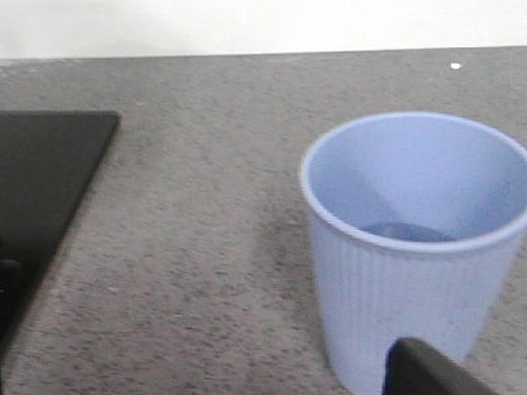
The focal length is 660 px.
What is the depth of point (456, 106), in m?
0.47
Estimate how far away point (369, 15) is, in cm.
52.2
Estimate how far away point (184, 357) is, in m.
0.32
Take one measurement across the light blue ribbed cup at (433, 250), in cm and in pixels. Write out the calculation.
Actual size ≈ 7.1 cm
Endpoints: (316, 268), (523, 237)
Size in the image = √((523 − 316)² + (268 − 237)²) = 209 px
